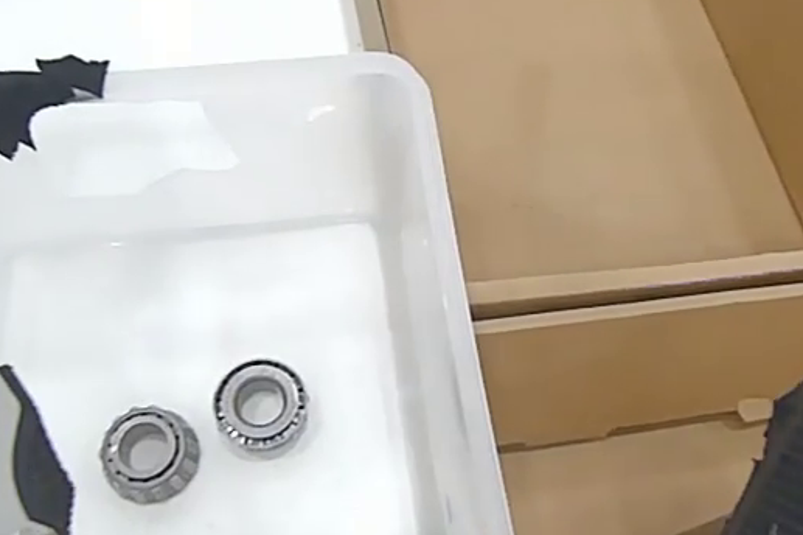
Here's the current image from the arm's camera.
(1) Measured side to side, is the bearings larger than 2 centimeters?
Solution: Yes
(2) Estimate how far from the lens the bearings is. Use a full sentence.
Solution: In camera coordinates, the bearings has a depth of 30.2 centimeters.
